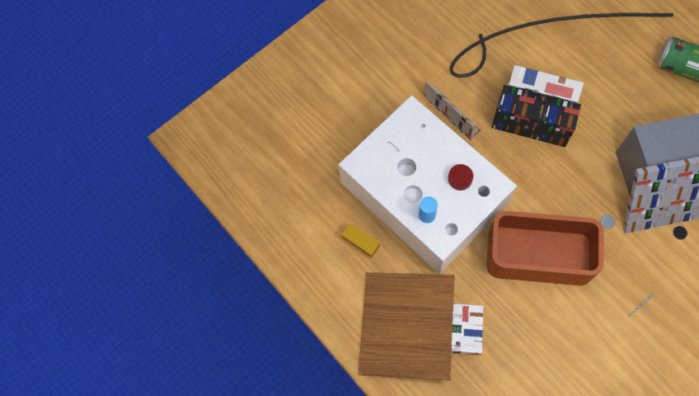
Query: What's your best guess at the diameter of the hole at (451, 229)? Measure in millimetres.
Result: 19 millimeters
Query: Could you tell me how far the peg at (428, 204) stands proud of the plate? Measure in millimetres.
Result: 46 millimeters
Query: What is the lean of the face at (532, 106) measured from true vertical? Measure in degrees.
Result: 90°
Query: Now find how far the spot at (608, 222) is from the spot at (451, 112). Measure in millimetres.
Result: 293 millimeters
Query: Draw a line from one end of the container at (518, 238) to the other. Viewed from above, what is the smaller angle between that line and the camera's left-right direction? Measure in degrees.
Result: 6°
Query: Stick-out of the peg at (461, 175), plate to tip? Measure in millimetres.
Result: 14 millimeters
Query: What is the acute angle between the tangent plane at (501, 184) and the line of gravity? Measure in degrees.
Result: 90°
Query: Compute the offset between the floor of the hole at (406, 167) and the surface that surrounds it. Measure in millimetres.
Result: 25 millimeters
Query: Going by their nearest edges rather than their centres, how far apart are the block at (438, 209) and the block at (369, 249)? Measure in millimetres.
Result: 31 millimeters
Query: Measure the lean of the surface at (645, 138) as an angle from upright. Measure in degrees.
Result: 90°
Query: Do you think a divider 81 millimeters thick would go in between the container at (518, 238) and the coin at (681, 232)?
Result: yes
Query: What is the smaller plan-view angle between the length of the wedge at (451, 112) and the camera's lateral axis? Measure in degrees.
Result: 48°
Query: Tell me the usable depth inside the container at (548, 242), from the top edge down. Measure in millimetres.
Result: 59 millimeters
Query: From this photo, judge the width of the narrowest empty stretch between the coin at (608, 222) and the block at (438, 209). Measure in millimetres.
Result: 139 millimeters
